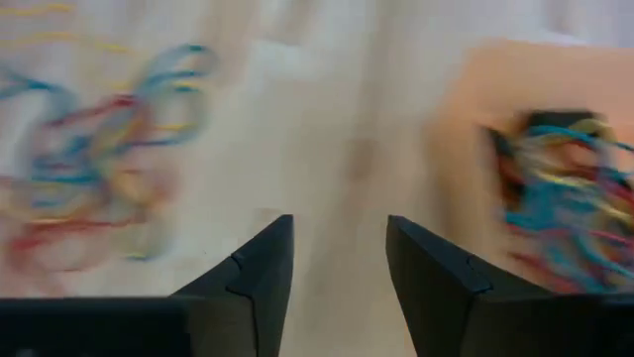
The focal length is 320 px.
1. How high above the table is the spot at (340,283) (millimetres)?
0
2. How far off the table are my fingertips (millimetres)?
97
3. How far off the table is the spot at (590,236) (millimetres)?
22
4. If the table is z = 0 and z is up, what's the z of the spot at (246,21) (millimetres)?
0
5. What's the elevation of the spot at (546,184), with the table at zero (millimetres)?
21
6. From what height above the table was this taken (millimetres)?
205
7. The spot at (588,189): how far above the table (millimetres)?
22
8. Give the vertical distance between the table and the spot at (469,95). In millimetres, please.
32
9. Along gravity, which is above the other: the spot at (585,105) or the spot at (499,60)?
spot at (499,60)
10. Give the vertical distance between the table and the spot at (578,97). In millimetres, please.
32
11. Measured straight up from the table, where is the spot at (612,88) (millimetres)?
41
